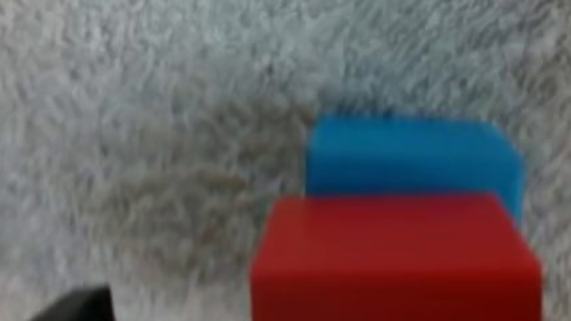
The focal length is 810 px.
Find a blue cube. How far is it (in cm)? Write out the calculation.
Location: (413, 158)
Edges: (307, 145), (523, 176)
Span in pixels = sqrt((523 - 307)^2 + (176 - 145)^2) = 218 px
Actual span: about 4.3 cm
Depth = focal length * actual span / span in pixels = 810 * 4.3 / 218 = 16.0 cm
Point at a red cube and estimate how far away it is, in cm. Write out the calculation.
Location: (393, 312)
Edges: (253, 316), (542, 316)
Span in pixels = 542 - 253 = 289 px
Actual span: about 4.3 cm
Depth = focal length * actual span / span in pixels = 810 * 4.3 / 289 = 12.1 cm
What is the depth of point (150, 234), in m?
0.19
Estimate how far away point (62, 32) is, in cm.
17.9
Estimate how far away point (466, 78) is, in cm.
18.2
